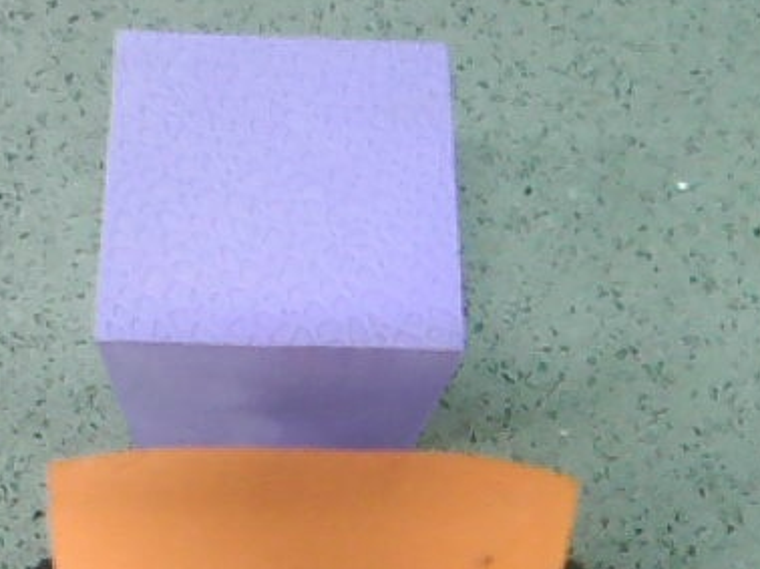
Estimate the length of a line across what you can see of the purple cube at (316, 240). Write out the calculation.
Physical size ≈ 5.9 cm
Edges: (104, 238), (458, 242)
Size in pixels = √((458 - 104)² + (242 - 238)²) = 354 px
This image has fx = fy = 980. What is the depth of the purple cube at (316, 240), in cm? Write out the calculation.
Distance from the camera = focal length × physical size / size in pixels = 980 × 5.9 / 354 = 16.3 cm
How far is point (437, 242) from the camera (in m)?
0.166
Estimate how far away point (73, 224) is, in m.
0.231
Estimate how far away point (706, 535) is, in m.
0.212
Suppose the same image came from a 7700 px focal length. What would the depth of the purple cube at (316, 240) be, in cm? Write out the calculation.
Distance from the camera = focal length × physical size / size in pixels = 7700 × 5.9 / 354 = 128.3 cm
